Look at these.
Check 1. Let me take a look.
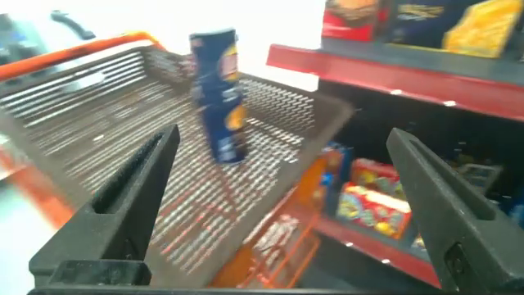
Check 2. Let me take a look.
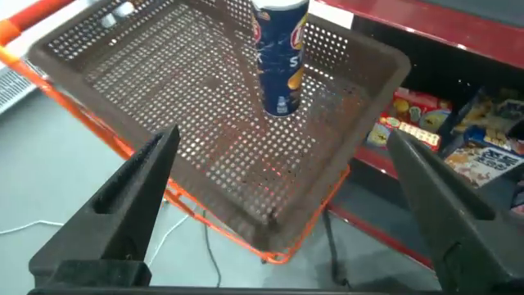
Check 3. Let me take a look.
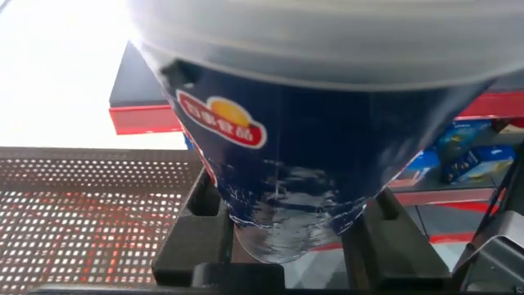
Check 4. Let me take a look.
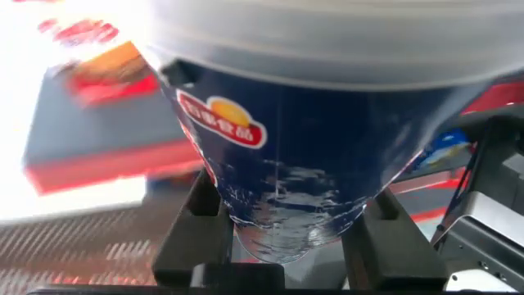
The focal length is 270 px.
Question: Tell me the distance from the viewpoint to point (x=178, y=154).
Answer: 35.0 cm.

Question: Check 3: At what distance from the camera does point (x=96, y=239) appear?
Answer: 37.7 cm.

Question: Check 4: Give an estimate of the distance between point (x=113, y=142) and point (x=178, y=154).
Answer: 8.2 cm.

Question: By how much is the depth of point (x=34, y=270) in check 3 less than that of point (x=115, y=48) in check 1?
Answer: 27.1 cm.

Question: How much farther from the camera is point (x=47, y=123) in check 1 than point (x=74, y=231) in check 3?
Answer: 13.6 cm.

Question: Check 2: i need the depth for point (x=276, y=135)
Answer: 43.3 cm.

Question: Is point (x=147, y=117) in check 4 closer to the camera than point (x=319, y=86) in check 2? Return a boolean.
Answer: True

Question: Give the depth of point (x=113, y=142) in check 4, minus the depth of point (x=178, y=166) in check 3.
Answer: -5.4 cm.

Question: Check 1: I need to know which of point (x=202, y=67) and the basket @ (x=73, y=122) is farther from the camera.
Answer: The basket @ (x=73, y=122).

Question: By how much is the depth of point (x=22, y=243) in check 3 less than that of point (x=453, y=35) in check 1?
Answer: 6.9 cm.

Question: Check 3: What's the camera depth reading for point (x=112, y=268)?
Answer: 36.4 cm.

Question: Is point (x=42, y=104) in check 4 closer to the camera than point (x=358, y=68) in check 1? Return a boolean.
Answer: True

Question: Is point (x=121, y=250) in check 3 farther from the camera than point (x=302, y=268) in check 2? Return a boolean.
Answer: False

